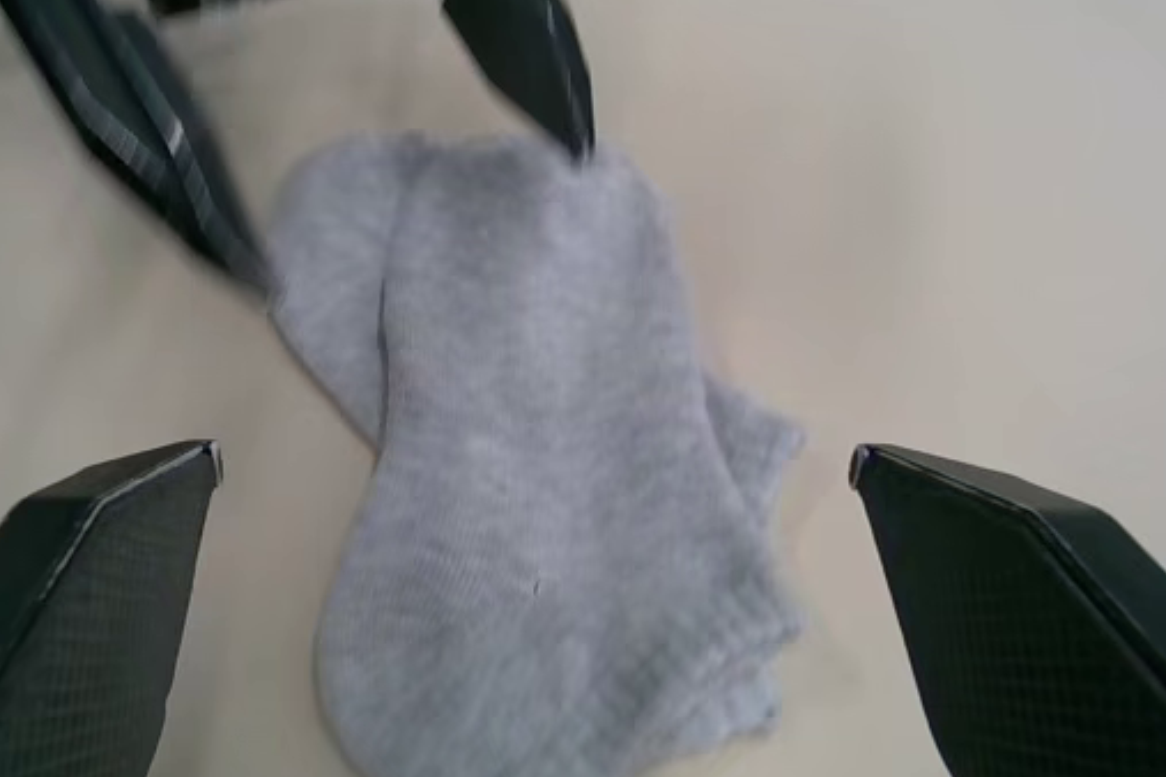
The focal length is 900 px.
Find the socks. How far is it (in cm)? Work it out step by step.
Location: (537, 568)
Edge pixels: (352, 525), (782, 474)
Size in the image = sqrt((782 - 352)**2 + (525 - 474)**2) = 433 px
Real size ~ 9.3 cm
Depth = focal length * real size / size in the image = 900 * 9.3 / 433 = 19.3 cm
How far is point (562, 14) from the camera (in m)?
0.186
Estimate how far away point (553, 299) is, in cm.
22.2
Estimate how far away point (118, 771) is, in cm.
7.4
